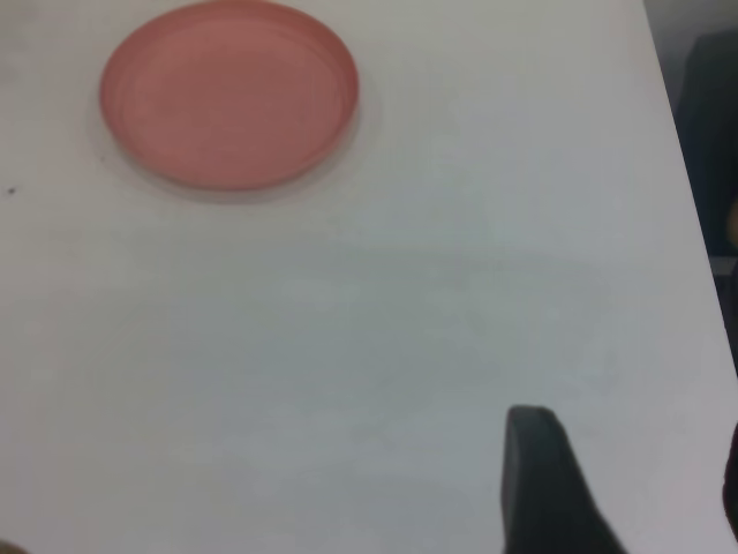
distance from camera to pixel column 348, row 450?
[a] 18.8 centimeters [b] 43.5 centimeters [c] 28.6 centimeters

[b] 43.5 centimeters

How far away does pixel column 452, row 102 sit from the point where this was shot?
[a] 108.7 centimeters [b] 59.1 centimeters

[b] 59.1 centimeters

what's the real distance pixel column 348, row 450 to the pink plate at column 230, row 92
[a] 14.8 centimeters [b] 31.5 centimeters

[b] 31.5 centimeters

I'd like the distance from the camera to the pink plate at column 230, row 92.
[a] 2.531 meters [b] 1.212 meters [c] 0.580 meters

[c] 0.580 meters

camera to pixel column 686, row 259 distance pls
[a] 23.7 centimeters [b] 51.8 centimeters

[b] 51.8 centimeters

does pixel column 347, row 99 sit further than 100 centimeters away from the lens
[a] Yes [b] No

[b] No

